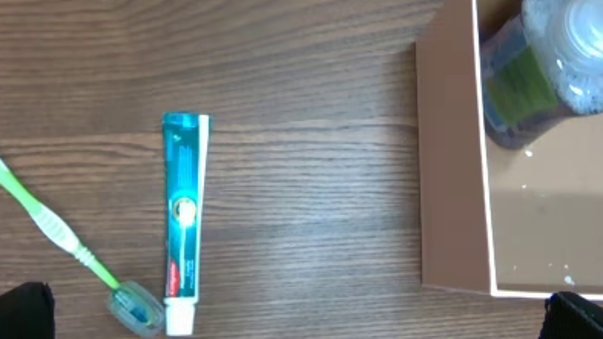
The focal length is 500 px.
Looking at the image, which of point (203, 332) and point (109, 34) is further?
point (109, 34)

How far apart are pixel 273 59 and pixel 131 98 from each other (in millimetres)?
108

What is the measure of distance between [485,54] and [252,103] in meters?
0.167

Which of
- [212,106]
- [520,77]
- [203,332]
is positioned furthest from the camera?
[212,106]

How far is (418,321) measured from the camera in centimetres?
34.6

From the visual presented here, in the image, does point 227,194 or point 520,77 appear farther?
point 227,194

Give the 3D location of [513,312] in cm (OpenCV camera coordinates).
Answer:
(14.7, 9.9, 35.4)

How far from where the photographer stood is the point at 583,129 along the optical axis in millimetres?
384

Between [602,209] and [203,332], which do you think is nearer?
[203,332]

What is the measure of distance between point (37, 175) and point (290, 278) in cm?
18.6

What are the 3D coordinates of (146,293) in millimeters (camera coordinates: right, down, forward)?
(-98, 78, 319)

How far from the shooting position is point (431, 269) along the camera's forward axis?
334mm

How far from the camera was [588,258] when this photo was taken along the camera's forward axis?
1.197 feet

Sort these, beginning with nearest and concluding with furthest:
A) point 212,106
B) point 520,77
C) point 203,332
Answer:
1. point 520,77
2. point 203,332
3. point 212,106

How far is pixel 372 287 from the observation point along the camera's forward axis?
347 mm

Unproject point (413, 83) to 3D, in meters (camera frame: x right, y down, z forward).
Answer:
(0.086, -0.066, 0.378)

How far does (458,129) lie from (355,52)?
118 millimetres

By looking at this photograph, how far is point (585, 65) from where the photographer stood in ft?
0.867

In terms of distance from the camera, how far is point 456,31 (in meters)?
0.302

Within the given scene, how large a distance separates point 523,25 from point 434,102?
0.073 m

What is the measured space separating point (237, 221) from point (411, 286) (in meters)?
0.128

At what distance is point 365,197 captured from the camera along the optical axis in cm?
35.8

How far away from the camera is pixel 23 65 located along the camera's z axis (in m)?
0.352
